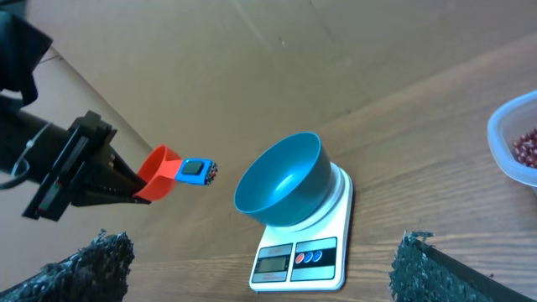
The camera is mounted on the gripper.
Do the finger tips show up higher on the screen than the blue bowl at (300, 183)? no
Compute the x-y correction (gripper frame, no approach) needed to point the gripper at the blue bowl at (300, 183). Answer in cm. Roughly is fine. 4 to the right; 11 down
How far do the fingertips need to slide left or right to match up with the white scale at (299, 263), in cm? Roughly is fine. 4 to the right
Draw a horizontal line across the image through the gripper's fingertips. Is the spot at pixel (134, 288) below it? yes
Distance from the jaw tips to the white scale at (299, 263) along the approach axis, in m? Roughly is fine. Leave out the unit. 0.20
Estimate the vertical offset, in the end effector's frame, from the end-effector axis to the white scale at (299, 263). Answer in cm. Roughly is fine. 22 down
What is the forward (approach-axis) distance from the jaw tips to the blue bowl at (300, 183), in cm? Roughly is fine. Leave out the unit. 23
